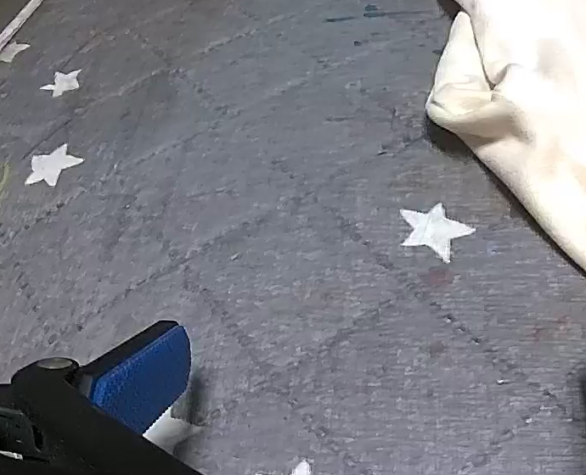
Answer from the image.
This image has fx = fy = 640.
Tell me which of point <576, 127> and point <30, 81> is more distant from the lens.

point <30, 81>

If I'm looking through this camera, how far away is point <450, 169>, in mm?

222

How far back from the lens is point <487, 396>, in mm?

163

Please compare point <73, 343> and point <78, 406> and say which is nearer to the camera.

point <78, 406>

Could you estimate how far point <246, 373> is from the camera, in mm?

179

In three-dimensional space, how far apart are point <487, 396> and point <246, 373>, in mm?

68

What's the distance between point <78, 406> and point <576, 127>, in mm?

181

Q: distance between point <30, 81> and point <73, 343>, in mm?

170

